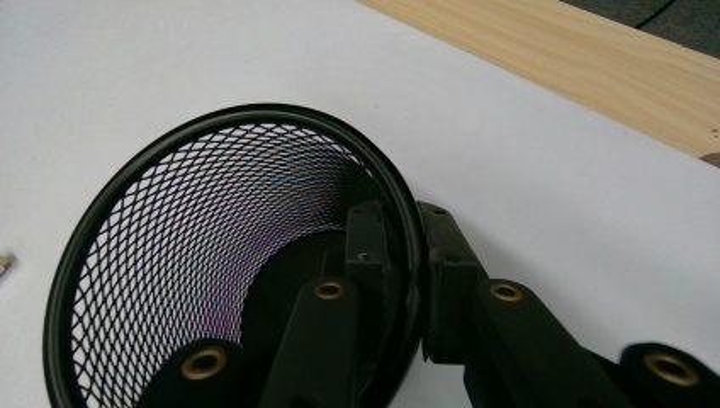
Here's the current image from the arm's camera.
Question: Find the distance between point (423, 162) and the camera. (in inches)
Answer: roughly 8.0 inches

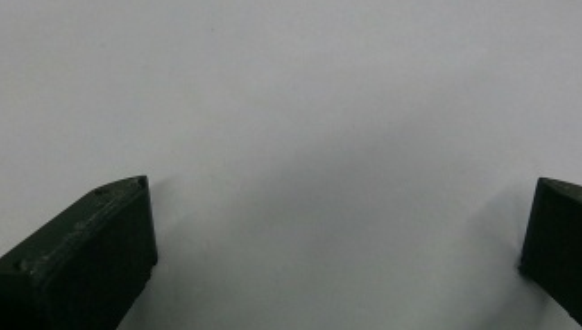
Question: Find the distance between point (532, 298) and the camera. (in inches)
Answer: roughly 3.6 inches

